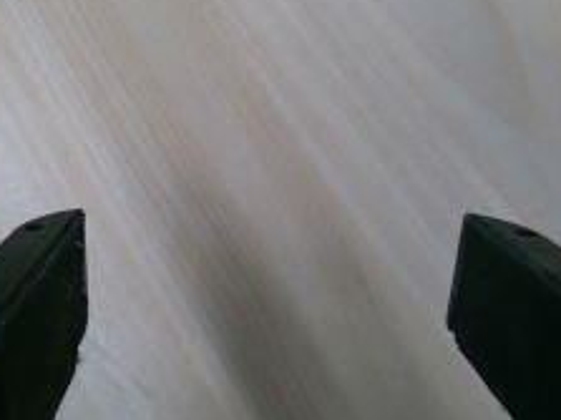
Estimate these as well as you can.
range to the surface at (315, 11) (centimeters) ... 14.5
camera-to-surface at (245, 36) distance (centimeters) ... 14.4
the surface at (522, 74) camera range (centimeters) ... 14.6
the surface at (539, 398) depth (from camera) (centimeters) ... 7.7
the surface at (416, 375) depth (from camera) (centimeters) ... 14.1
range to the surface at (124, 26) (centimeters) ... 14.3
